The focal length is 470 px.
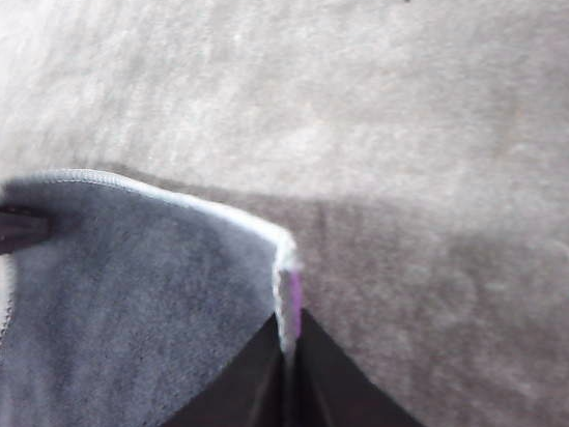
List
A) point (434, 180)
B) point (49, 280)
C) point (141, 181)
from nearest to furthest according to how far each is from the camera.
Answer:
1. point (434, 180)
2. point (141, 181)
3. point (49, 280)

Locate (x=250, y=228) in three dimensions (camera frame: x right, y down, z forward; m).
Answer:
(-0.012, 0.005, 0.170)

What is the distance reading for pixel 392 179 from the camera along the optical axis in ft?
0.465

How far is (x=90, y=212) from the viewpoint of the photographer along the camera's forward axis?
0.240 m

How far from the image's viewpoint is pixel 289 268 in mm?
152

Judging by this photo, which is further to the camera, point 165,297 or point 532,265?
point 165,297

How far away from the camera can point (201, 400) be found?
0.265ft

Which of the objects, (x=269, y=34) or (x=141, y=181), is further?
(x=141, y=181)

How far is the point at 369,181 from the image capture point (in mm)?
147

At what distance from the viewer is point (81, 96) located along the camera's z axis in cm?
30.5

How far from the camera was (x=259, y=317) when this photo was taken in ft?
0.510

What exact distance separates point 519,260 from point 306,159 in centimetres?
7.9

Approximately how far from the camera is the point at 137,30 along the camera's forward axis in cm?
28.2

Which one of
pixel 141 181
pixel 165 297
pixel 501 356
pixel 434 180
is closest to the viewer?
pixel 501 356

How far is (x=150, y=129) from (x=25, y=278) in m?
0.118

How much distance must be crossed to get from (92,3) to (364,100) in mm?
269

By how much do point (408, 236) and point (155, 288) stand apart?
11.0 centimetres

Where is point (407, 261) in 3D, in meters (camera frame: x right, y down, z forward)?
(0.035, 0.014, 0.131)

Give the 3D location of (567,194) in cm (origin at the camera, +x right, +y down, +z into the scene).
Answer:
(6.7, -0.5, 11.1)

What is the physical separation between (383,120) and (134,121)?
0.153m

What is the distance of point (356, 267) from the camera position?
141 millimetres

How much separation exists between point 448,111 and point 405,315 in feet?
0.197
